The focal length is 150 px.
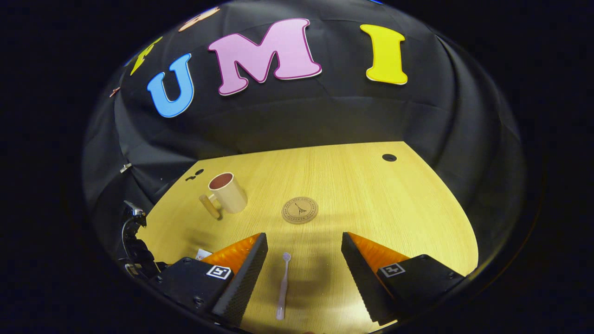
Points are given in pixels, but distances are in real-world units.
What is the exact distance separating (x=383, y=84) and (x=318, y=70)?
0.234 metres

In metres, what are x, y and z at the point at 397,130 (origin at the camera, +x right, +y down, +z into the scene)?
(0.411, -0.194, 0.496)

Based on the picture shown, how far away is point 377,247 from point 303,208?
0.249 meters

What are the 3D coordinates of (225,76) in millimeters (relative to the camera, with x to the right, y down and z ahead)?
(-250, -375, 375)

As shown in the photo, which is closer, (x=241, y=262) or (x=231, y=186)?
(x=241, y=262)

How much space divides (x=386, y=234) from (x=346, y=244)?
178 mm

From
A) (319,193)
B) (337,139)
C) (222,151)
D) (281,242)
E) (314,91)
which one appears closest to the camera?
(281,242)

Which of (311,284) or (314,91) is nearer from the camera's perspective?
(311,284)

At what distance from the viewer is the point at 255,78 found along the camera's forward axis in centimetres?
39.3

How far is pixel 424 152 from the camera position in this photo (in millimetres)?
507

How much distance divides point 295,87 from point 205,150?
548mm

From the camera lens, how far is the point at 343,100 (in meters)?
0.453

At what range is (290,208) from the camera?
1.134ft

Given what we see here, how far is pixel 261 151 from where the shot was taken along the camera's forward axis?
661mm

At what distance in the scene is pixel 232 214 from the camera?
0.361 m

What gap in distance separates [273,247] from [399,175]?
39.4 cm

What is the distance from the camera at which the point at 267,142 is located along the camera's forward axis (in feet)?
2.022

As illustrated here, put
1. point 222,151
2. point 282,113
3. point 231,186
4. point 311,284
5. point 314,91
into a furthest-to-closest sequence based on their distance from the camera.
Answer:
point 222,151 → point 282,113 → point 314,91 → point 231,186 → point 311,284

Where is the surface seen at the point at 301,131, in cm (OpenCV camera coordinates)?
(1.4, -17.9, 56.4)

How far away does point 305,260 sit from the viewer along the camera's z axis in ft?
0.745

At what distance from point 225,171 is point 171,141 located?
43.4 centimetres

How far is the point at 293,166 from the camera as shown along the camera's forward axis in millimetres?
508

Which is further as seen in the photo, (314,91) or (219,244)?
(314,91)
